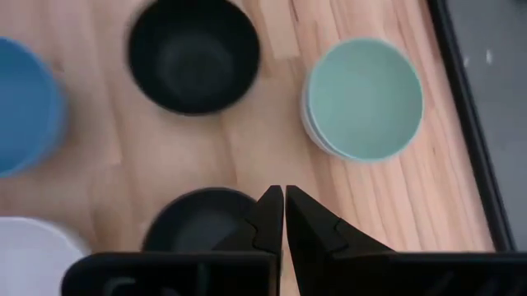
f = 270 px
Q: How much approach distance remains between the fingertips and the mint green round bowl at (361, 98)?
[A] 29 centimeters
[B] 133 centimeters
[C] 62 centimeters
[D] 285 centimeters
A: A
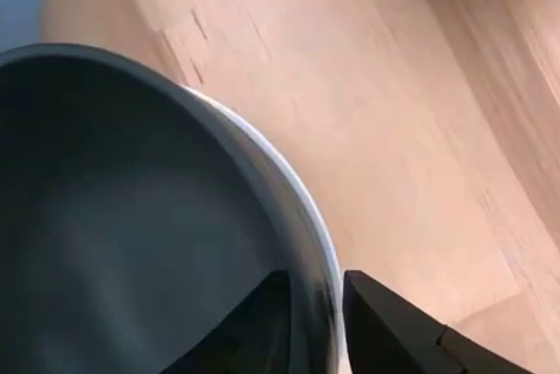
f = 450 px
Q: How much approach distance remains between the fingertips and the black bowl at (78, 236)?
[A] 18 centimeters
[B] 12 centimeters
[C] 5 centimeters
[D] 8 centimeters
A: C
